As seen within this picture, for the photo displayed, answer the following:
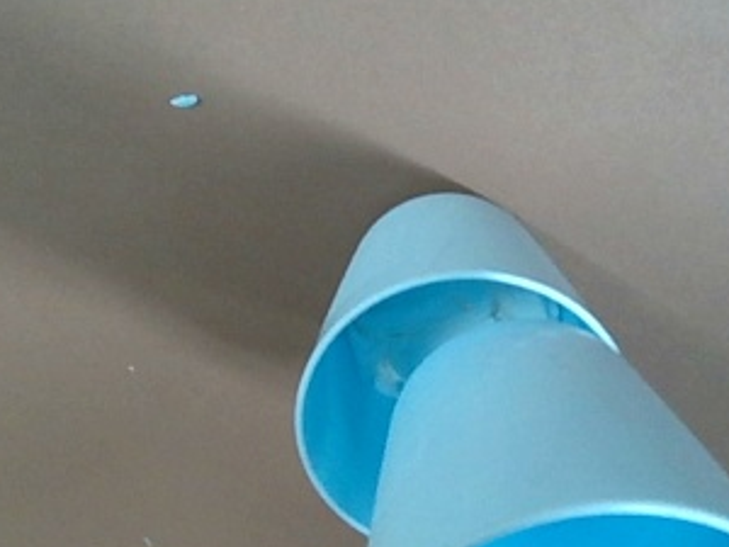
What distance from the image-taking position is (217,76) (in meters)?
0.262

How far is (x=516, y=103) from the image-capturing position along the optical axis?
26.0cm

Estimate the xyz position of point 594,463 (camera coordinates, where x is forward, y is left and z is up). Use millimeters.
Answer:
(137, -34, -28)

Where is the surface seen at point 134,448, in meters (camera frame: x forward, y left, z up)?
(0.312, 0.075, -0.058)

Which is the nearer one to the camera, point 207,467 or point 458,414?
point 458,414

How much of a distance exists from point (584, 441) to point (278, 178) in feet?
0.492

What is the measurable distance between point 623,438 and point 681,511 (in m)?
0.024

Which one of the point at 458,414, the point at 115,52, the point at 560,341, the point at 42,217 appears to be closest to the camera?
the point at 458,414

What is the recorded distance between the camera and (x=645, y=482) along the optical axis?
13.1 cm

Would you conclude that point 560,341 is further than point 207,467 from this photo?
No

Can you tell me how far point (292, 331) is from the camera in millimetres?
291

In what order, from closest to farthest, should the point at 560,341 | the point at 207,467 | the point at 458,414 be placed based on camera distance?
the point at 458,414 → the point at 560,341 → the point at 207,467

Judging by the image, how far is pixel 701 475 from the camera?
13.8cm

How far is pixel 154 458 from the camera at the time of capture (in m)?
0.313

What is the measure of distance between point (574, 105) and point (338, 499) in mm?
125

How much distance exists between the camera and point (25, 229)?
11.13 inches

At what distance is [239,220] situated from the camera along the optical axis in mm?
278

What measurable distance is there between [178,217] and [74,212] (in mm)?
30

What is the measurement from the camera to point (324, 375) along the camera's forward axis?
0.750ft

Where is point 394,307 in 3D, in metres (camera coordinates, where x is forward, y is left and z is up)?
(0.262, -0.009, -0.010)

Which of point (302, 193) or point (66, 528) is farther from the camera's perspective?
point (66, 528)

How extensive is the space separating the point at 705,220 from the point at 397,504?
155 mm

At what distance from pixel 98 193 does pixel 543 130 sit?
128 mm
